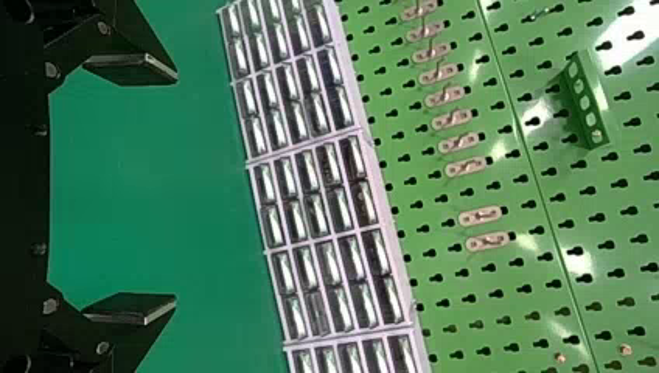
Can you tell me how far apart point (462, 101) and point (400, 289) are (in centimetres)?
39.1

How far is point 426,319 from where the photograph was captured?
25.89 inches

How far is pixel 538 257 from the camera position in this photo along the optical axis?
2.008ft

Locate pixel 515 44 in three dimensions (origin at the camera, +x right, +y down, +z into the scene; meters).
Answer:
(0.358, -0.283, 0.647)

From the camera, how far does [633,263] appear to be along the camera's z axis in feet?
1.868

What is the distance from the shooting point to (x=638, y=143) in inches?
22.82

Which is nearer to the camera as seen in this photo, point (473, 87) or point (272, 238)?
point (272, 238)

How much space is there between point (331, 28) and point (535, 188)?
476mm

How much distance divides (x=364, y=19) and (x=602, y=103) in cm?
47.9

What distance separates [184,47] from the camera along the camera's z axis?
0.526 m

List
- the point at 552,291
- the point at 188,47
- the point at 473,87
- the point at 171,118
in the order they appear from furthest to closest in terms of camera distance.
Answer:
the point at 473,87 > the point at 552,291 > the point at 188,47 > the point at 171,118

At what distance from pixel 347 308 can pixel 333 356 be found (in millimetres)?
83

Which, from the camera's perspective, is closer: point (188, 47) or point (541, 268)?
point (188, 47)

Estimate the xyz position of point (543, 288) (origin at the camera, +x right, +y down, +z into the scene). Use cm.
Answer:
(38.6, 18.0, 60.5)

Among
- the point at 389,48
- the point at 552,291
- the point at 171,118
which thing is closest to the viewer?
the point at 171,118

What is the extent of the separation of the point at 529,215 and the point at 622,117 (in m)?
0.233

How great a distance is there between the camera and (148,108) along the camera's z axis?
1.368ft

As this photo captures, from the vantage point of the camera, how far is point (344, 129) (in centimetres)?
57.3

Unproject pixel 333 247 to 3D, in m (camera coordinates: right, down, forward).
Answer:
(0.004, 0.098, 0.563)

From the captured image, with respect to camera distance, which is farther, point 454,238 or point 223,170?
point 454,238

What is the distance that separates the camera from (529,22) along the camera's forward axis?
2.108 feet

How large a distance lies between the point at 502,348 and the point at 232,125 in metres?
0.648

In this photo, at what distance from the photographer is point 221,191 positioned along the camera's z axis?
0.532 metres
